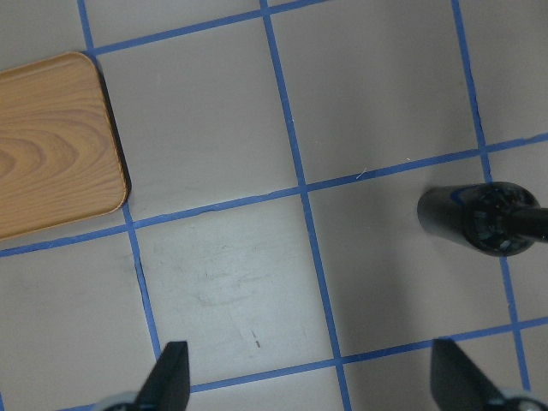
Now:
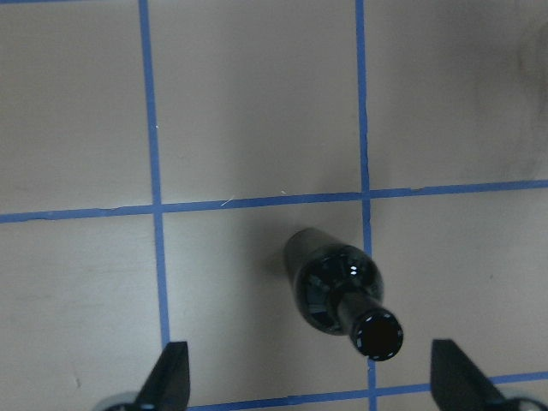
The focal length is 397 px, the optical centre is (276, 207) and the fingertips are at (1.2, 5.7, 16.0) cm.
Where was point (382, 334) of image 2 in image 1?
out of view
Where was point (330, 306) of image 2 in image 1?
[506, 229]
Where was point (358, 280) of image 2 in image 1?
[521, 205]
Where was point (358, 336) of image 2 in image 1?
[544, 239]
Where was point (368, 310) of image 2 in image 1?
out of view
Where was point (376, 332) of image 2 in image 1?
out of view
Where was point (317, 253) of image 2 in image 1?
[471, 195]
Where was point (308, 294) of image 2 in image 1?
[476, 225]
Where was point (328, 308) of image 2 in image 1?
[504, 231]
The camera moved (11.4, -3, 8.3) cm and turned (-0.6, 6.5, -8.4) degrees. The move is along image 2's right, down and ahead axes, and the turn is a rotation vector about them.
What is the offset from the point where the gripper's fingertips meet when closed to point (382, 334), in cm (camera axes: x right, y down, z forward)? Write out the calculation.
Match in image 1: out of view, so can't triangulate
Depth by eye: about 22.6 cm
Right of the camera = (x - centre x) * depth / focal length = (382 - 276) * 22.6 / 397 = 6.0 cm
Down from the camera = (y - centre y) * depth / focal length = (334 - 207) * 22.6 / 397 = 7.2 cm
Offset = (right, down, depth) - fingertips = (6.0, 7.2, 22.6) - (1.2, 5.7, 16.0) = (4.8, 1.5, 6.6) cm
Is that point where the fingertips would close? no
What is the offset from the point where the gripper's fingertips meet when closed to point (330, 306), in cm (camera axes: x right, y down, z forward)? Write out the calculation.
Match in image 1: (506, 229)
Lens distortion: small
Without the rotation = (506, 229) rotated by (0.6, -6.5, 8.4) degrees = (444, 252)
Shift in x = 444 - 330 = 114 px
Pixels from centre = 444 - 276 = 168 px
Depth = (focal length * move right - pixels from centre * move ahead) / shift = (397 * 11.4 - 168 * 8.3) / 114 = (4525.8 - 1394.4) / 114 = 3131.4 / 114 = 27.5 cm
Right of the camera = (x - centre x) * depth / focal length = (330 - 276) * 27.5 / 397 = 3.7 cm
Down from the camera = (y - centre y) * depth / focal length = (306 - 207) * 27.5 / 397 = 6.9 cm
Offset = (right, down, depth) - fingertips = (3.7, 6.9, 27.5) - (1.2, 5.7, 16.0) = (2.5, 1.2, 11.5) cm
Is that point where the fingertips would close? no
